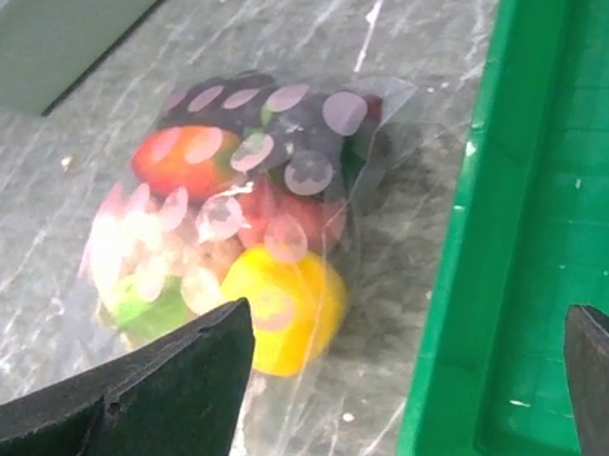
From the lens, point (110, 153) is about 65 centimetres away.
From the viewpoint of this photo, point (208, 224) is 36 centimetres away.
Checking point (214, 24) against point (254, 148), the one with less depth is point (254, 148).
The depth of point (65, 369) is 61 centimetres.
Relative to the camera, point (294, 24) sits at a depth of 54 centimetres.
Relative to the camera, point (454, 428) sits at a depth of 34 centimetres.
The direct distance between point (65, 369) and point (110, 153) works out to 20 centimetres.
